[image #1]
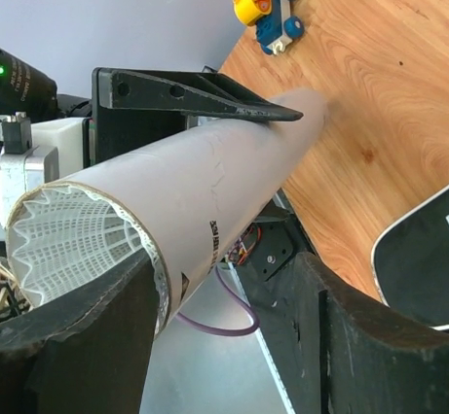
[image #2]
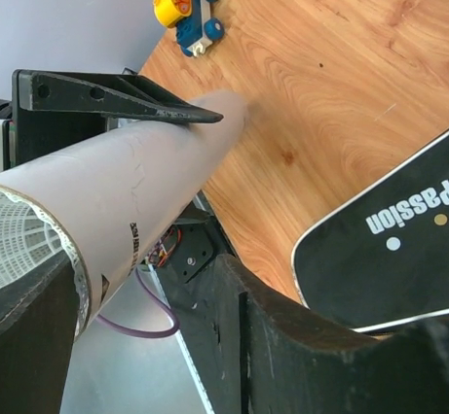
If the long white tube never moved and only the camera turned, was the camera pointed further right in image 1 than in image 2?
no
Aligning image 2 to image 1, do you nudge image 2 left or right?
right
